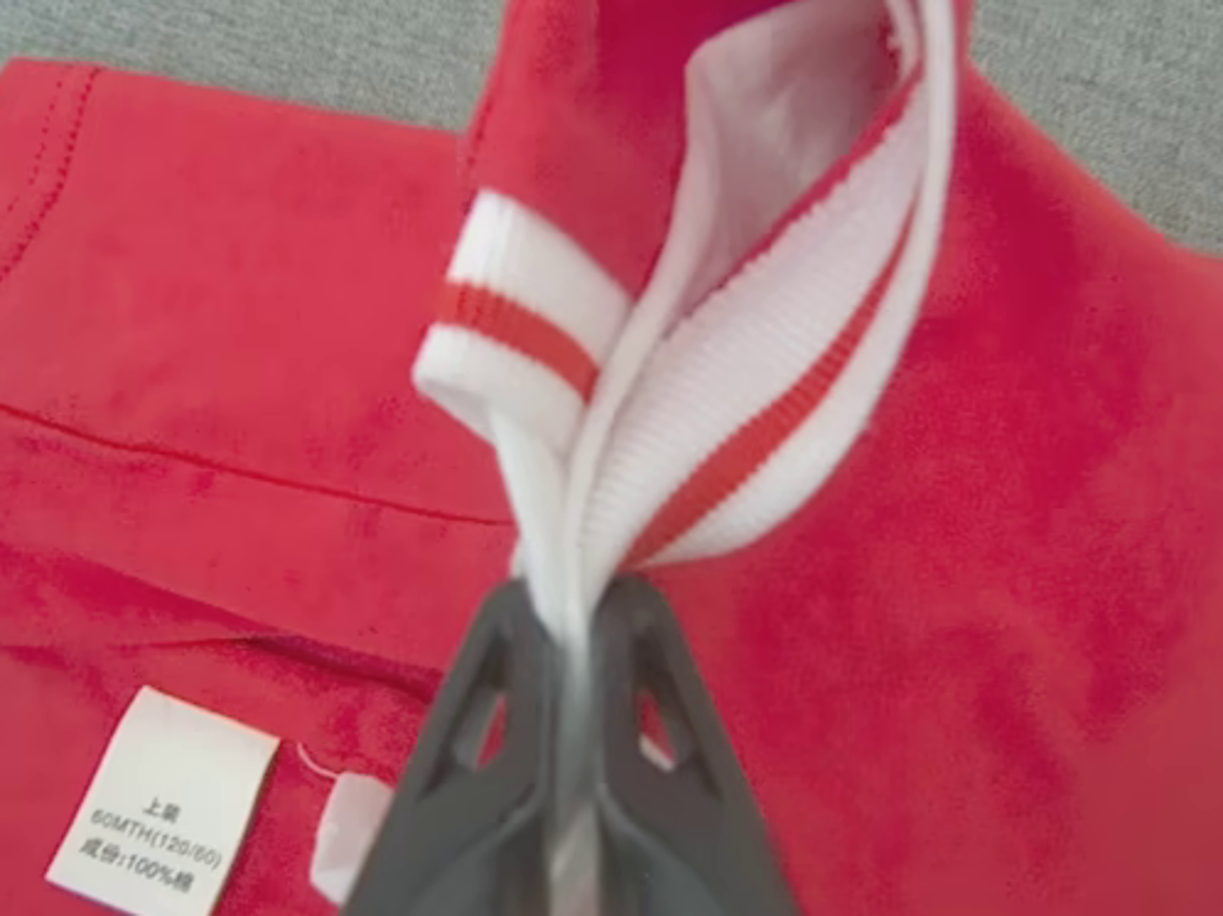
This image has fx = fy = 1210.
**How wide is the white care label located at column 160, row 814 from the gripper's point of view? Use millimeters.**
roughly 25 mm

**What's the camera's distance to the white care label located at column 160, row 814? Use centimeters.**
roughly 18.1 cm

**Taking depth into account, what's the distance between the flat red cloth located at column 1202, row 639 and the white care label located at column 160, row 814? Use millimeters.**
roughly 152 mm

